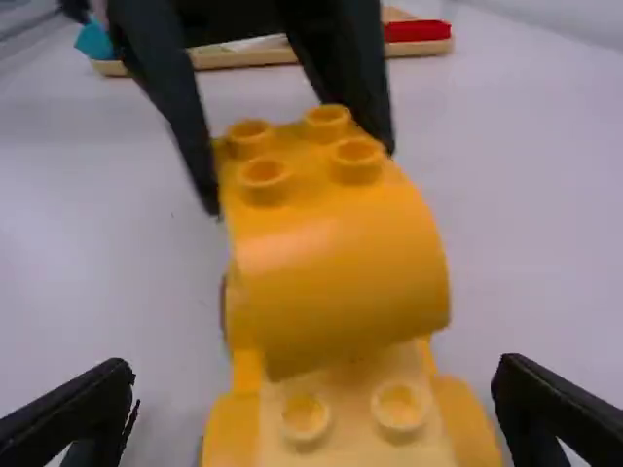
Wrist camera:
**Question:** How do the spot at (258, 440) and the spot at (167, 261) compare, which is closer to the camera?
**Answer:** The spot at (258, 440)

**Question:** What's the front-to-back distance from the spot at (347, 189) to the spot at (439, 101), relative to the camera? Say it as you would aloud.
**Answer:** Twenty-three centimetres

**Question:** What's the range from the camera to the spot at (251, 439)? Say it as you would aloud.
**Answer:** Seven centimetres

**Question:** I want to know how far the spot at (447, 183) is from the camera. Say it as you would aloud.
**Answer:** Twenty centimetres

